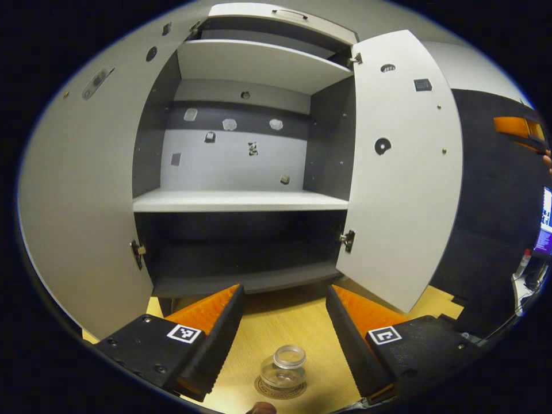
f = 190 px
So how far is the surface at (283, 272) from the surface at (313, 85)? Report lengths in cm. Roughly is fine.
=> About 66 centimeters apart.
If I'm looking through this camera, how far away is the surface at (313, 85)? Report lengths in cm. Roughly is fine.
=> Roughly 50 centimeters from the viewpoint.
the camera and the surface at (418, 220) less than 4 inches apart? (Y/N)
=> N.
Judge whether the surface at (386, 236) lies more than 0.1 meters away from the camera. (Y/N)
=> Y.
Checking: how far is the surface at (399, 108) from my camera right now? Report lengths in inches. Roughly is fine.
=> Close to 10 inches.
